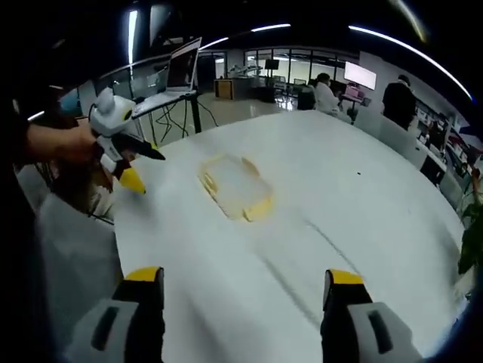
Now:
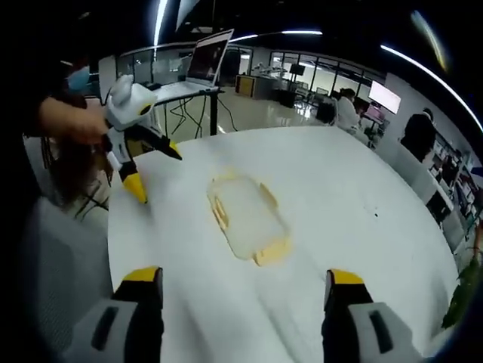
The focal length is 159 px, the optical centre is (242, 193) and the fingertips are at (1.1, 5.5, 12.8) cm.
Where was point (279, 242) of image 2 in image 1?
[264, 200]
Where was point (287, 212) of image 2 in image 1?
[269, 177]
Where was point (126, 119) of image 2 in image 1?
[113, 124]
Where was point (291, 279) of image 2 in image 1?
[280, 229]
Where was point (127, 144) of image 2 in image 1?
[116, 148]
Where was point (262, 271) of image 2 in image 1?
[252, 225]
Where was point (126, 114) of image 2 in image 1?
[112, 120]
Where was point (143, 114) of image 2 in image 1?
[128, 119]
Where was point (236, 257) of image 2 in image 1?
[228, 217]
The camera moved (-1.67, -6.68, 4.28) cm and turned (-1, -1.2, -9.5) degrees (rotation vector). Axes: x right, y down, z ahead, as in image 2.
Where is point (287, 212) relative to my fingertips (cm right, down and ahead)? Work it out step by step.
Same point in image 1: (269, 177)
Lens distortion: small
Corrected for the turn = (269, 177) rotated by (1, 1.2, 9.5) degrees = (275, 179)
Disparity in y = 179 - 212 = -33 px
Pixels from centre = 179 - 193 = -14 px
Depth = (focal length * move down - pixels from centre * move ahead) / disparity = (159 * (-6.68) - (-14) * 4.28) / (-33) = (-1062.12 - (-59.92)) / (-33) = -1002.2 / (-33) = 30.4 cm
Right of the camera: about 8.8 cm
Down from the camera: about 3.6 cm
Offset = (right, down, depth) - fingertips = (8.8, 3.6, 30.4) - (1.1, 5.5, 12.8) = (7.7, -1.9, 17.6) cm
Would the fingertips close on that exact spot? no
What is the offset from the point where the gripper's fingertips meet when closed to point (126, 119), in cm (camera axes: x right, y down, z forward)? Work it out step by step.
Same point in image 1: (113, 124)
Lens distortion: too large to triangulate
Depth: about 17.7 cm
Right of the camera: about -17.9 cm
Down from the camera: about -11.4 cm
Offset = (right, down, depth) - fingertips = (-17.9, -11.4, 17.7) - (1.1, 5.5, 12.8) = (-19.0, -16.9, 4.9) cm
Would the fingertips close on that exact spot? no
